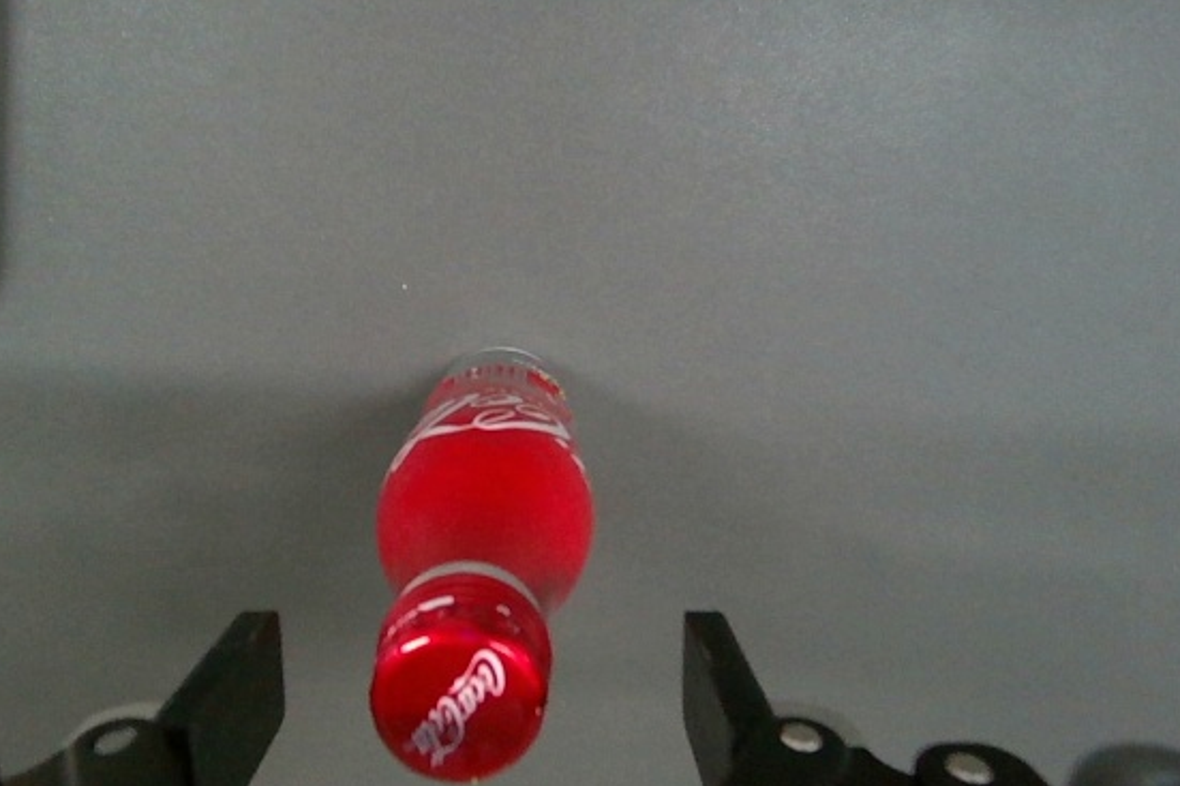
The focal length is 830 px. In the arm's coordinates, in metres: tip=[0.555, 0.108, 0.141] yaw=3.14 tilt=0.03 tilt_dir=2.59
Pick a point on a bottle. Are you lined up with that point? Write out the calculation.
Bottle: at (482, 506)
Spot straight below the gripper: (472, 637)
Error right in the image ≈ 0.003 m
Error up in the image ≈ 0.022 m
Image right, in the arm's axes = (cos(yaw), sin(yaw)) = (cos(3.14), sin(3.14)) = (-1.000, 0.002)
Image up, in the arm's axes = (-sin(yaw), cos(yaw)) = (-0.002, -1.000)
Move = error right × image right + error up × image up = 0.003 × (-1.000, 0.002) + 0.022 × (-0.002, -1.000) = (-0.003, -0.022) m
Goal = tip + move = (0.555, 0.108) + (-0.003, -0.022) = (0.552, 0.086) m
Length of the move = √((-0.003)² + (-0.022)²) = 0.022 m
Lined up (within 0.02 m)? 0.022 ≥ 0.02, so no
